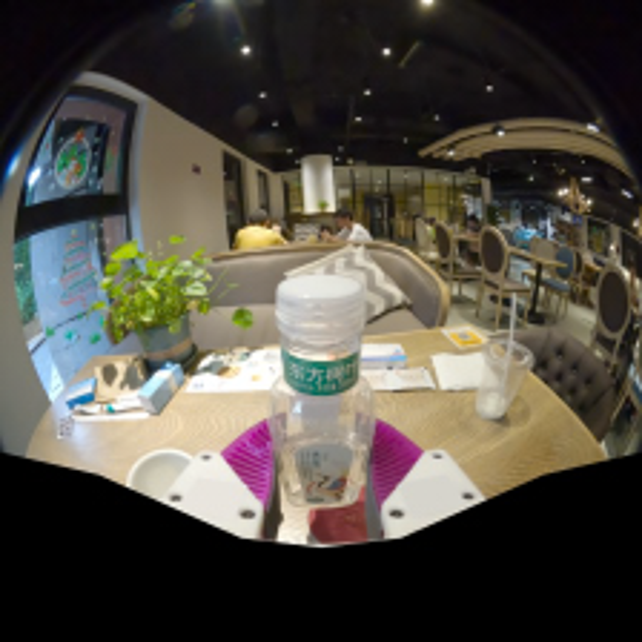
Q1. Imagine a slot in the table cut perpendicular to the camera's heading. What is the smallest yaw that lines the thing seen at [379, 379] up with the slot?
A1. about 9°

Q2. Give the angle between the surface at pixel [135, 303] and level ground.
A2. about 54°

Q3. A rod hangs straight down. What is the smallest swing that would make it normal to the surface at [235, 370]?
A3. about 1°

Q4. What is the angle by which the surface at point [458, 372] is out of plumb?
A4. about 90°

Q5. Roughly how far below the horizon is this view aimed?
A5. about 24°

